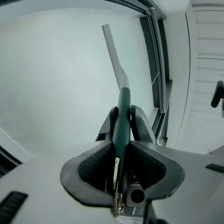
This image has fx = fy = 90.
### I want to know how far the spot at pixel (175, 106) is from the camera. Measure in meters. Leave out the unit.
1.481

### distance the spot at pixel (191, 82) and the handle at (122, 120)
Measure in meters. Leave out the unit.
1.638

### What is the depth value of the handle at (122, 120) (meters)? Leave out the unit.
0.114

